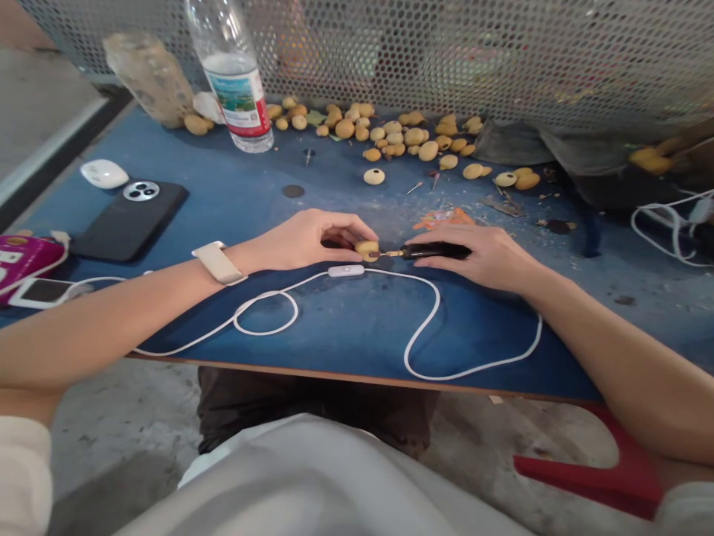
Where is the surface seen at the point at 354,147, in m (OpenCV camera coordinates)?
(-0.008, -0.271, 0.402)

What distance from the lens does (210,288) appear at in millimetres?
219

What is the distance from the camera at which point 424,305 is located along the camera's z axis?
290 mm

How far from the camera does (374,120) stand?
44.1 cm

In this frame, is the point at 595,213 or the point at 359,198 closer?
the point at 359,198

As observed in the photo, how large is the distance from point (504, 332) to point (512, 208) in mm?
250

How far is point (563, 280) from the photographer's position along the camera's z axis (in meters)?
0.261

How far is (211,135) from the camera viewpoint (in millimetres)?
373

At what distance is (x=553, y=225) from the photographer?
1.269 ft

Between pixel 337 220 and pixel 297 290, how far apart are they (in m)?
0.118

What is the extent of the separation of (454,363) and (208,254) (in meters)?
0.299

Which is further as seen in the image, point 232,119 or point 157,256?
point 232,119

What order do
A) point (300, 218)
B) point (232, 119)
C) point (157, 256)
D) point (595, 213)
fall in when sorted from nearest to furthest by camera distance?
point (300, 218), point (157, 256), point (232, 119), point (595, 213)

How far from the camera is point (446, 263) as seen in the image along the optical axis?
28.7cm

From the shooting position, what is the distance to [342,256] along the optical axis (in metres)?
0.269

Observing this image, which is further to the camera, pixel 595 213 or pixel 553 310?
pixel 595 213

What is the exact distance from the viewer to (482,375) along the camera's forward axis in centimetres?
27.0

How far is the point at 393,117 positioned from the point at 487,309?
0.467m

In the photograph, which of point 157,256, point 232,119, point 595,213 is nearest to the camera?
point 157,256

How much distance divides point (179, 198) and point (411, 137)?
382mm

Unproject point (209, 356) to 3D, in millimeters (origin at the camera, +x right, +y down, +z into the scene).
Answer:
(-158, 126, 226)

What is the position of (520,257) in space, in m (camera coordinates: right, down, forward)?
(0.162, -0.013, 0.258)

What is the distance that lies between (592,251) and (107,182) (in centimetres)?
68.0
